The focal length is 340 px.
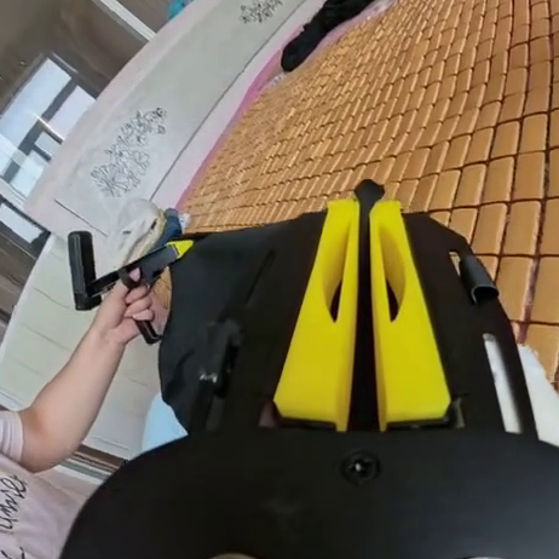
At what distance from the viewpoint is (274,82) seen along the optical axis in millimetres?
1369

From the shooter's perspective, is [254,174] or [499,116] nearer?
[499,116]

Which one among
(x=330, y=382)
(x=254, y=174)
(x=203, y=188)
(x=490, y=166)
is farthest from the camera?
(x=203, y=188)

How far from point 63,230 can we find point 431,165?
5.085 feet

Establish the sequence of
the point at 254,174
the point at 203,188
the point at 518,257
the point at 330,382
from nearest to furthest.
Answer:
the point at 330,382
the point at 518,257
the point at 254,174
the point at 203,188

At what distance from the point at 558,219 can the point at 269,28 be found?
197.7cm

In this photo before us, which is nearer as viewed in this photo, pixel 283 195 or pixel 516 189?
pixel 516 189

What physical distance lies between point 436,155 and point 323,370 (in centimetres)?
32.5

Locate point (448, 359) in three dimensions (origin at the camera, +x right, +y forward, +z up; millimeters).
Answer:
(34, 65, -18)

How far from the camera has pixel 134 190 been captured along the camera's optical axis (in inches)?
58.13

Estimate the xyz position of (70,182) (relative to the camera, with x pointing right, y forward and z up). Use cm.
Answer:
(-95.7, 137.9, 37.5)

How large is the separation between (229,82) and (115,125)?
0.610 metres

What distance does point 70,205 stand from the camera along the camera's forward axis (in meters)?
1.389

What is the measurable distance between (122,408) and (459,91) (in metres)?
1.934

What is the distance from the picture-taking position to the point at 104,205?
4.716ft

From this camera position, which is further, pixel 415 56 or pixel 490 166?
pixel 415 56

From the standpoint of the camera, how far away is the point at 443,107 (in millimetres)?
349

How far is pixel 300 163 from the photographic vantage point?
0.622m

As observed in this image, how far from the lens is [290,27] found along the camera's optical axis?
5.346 feet

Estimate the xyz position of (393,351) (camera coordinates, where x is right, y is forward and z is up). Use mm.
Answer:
(23, 70, -16)

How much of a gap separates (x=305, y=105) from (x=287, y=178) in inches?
10.98

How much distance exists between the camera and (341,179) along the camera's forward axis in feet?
1.531

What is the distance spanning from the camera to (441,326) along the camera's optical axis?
0.071m
